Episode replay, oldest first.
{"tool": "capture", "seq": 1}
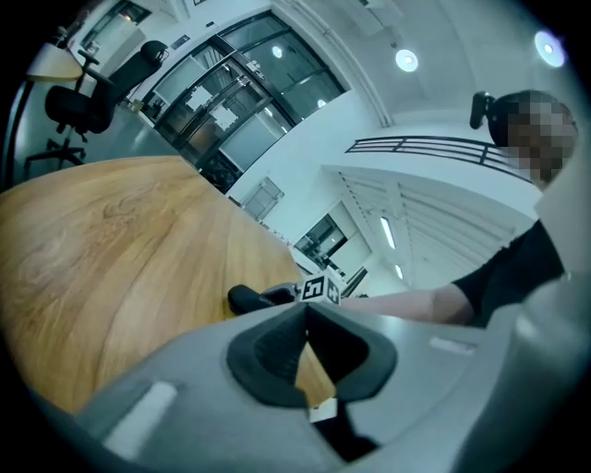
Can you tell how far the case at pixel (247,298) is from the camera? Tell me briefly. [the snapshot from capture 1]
Roughly 0.9 ft from the viewpoint.
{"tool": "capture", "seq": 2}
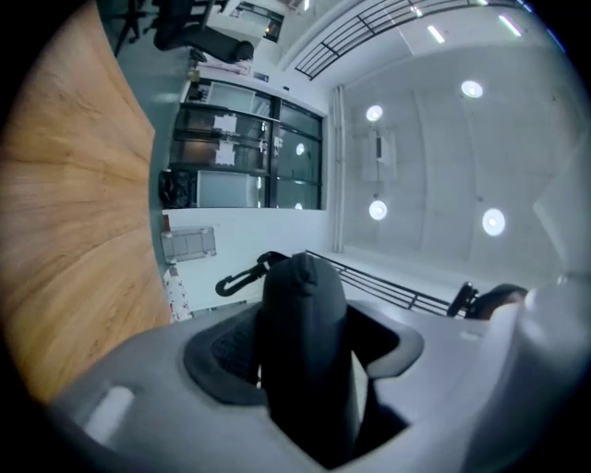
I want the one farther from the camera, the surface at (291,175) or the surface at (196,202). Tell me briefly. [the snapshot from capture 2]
The surface at (291,175), by depth.
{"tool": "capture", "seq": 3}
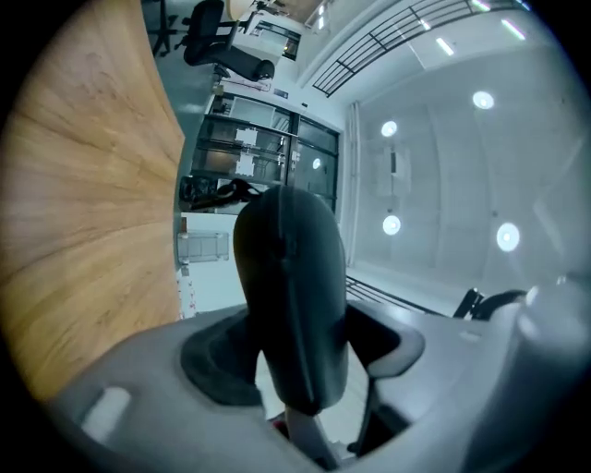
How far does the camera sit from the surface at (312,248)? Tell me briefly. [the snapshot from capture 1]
I'd say 15.7 ft.
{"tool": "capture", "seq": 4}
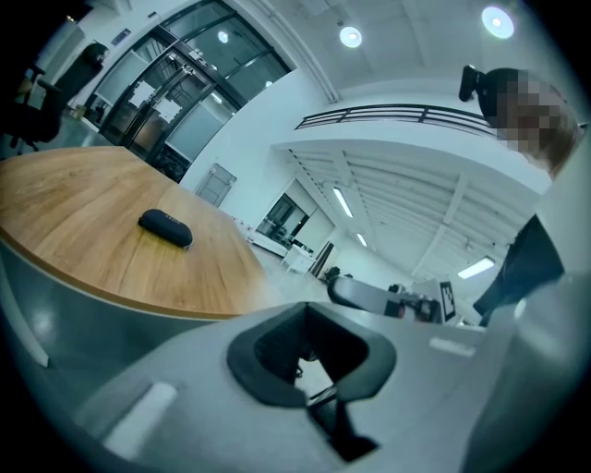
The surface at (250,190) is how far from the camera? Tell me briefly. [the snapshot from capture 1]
Looks like 9.9 ft.
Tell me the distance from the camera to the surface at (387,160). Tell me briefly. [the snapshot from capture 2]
It's about 10.6 ft away.
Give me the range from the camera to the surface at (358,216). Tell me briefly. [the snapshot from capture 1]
I'd estimate 14.1 ft.
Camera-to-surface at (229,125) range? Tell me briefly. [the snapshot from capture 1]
It's 8.1 ft away.
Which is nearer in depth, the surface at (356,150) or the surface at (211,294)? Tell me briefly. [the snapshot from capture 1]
The surface at (211,294), I think.
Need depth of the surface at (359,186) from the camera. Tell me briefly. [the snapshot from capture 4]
Maybe 8.8 ft.
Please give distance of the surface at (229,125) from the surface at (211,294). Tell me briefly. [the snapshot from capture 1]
approx 12.2 ft
